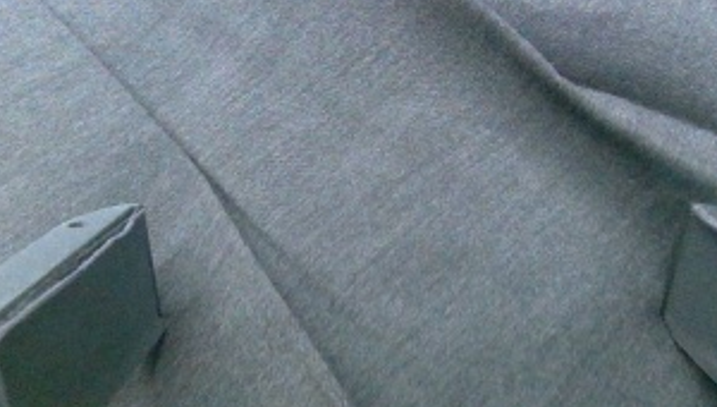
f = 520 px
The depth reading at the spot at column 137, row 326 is 94 millimeters.
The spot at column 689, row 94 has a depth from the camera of 142 millimeters.
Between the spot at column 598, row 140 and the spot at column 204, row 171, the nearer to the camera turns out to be the spot at column 598, row 140.
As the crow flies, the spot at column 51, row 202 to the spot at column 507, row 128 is 135 millimeters.
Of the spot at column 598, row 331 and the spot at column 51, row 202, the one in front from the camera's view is the spot at column 598, row 331.
